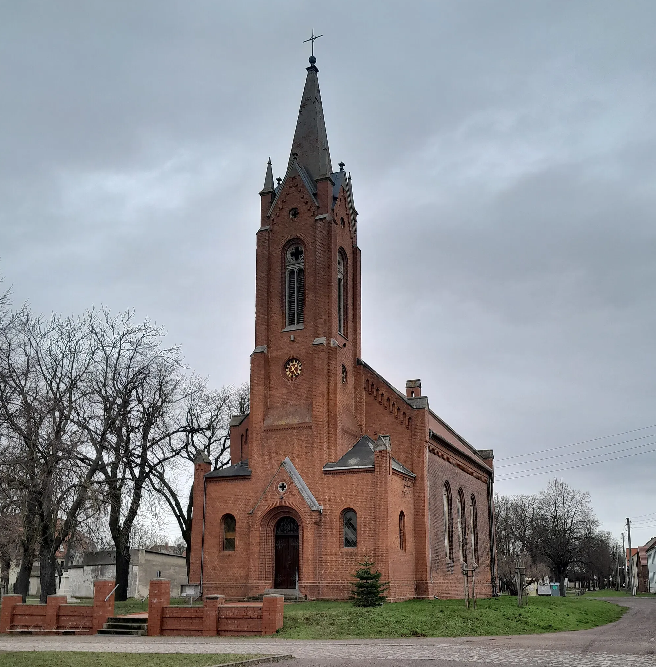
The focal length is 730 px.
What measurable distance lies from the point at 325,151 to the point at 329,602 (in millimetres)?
23391

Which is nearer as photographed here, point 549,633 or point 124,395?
point 549,633

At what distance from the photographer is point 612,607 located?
42.3 meters

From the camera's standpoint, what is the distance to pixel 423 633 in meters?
21.8

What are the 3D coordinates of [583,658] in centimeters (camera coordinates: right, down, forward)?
(561, 712, 1605)

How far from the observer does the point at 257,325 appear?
38.1 meters

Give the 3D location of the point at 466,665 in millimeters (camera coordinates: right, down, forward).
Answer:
(2786, 6684, 14734)

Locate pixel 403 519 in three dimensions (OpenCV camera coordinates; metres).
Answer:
(3.57, 8.77, 34.46)

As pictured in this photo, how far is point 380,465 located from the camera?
107 feet

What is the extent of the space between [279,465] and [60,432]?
12061 millimetres

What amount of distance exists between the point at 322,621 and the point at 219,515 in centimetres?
1314

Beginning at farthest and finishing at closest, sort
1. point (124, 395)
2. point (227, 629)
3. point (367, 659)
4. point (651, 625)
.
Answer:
point (124, 395) → point (651, 625) → point (227, 629) → point (367, 659)

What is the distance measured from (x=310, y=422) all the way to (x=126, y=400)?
922 cm

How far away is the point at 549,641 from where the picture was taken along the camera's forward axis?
20.1 meters

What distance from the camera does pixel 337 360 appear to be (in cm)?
3594

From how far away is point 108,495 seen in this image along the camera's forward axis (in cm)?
3264

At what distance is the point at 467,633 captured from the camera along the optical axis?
22.1 m

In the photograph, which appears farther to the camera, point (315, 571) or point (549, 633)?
point (315, 571)

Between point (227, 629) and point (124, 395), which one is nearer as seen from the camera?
point (227, 629)

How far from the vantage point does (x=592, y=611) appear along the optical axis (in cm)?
3439

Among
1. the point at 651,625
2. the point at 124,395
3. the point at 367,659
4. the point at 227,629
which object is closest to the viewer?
the point at 367,659

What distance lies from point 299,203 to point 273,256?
3123 millimetres

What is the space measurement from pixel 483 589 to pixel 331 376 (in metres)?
19.6
